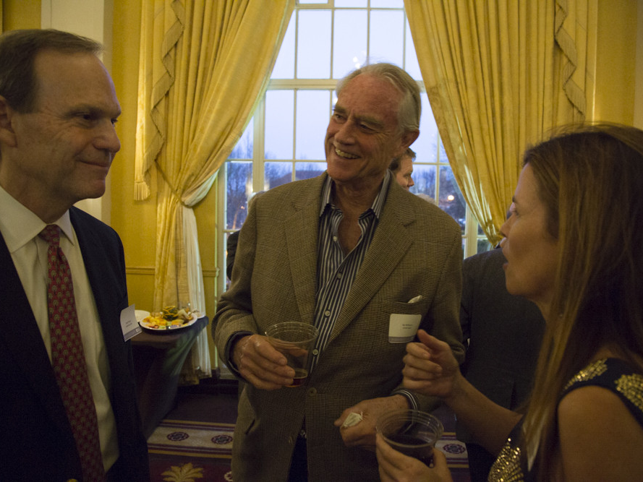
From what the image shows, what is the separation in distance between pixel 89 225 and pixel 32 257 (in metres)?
0.29

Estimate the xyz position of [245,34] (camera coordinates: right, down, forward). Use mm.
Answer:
(-701, -1920, 3765)

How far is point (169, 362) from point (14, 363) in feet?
8.02

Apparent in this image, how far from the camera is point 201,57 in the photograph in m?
3.83

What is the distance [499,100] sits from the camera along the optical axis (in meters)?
3.67

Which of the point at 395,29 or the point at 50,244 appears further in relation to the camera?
the point at 395,29

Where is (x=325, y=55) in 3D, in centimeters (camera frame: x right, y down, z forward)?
(4, -188, 408)

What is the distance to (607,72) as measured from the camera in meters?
3.69

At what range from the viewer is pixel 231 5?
382 cm

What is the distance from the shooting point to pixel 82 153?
114cm

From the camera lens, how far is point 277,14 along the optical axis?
384 cm

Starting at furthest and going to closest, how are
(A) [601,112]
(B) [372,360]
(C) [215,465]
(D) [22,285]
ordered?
(A) [601,112] > (C) [215,465] > (B) [372,360] > (D) [22,285]

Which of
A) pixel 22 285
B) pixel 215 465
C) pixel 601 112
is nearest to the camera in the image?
pixel 22 285

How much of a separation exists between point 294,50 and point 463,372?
3536mm

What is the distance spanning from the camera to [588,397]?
619 millimetres

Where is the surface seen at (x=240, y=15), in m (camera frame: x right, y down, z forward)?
(-0.75, -2.11, 3.79)

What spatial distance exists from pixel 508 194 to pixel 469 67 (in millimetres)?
1217

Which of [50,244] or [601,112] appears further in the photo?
[601,112]

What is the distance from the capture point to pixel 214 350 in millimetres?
4093

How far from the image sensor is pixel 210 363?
13.3 ft

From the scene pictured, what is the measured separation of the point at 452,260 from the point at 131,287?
3.66 meters

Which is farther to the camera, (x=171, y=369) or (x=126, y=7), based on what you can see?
(x=126, y=7)

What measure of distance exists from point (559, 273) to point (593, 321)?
0.10 m
